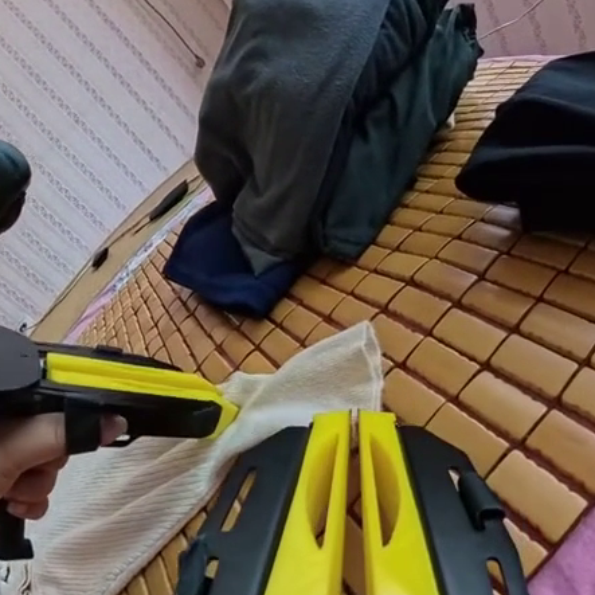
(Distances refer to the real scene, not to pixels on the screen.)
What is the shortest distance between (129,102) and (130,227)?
2.758 feet

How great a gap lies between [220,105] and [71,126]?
1.775 meters

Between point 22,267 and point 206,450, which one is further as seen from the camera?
point 22,267

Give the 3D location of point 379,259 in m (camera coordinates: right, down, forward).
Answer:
(0.070, -0.034, 0.330)

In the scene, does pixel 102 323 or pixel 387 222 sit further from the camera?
pixel 102 323

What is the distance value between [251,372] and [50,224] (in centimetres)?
195.6

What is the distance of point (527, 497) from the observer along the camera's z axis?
13.5cm

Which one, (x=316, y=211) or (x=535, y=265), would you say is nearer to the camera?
(x=535, y=265)

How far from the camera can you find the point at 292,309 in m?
0.358

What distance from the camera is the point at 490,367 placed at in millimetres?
196

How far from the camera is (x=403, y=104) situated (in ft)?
1.239

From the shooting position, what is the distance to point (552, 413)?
0.156 metres

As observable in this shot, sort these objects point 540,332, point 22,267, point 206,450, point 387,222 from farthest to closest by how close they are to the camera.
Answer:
point 22,267, point 387,222, point 206,450, point 540,332

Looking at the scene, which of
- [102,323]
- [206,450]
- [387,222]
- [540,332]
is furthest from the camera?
[102,323]

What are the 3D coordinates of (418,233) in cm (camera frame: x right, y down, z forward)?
(10.3, -6.0, 32.5)

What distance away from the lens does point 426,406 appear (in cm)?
20.3

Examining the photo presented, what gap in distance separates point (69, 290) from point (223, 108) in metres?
1.488

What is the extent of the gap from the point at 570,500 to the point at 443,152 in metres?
0.389

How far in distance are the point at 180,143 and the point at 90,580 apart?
2102mm

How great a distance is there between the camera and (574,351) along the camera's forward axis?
17.2 centimetres

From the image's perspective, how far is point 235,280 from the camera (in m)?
0.402

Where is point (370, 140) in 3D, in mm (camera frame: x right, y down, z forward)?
(67, -159, 368)

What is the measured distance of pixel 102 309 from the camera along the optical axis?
2.987ft
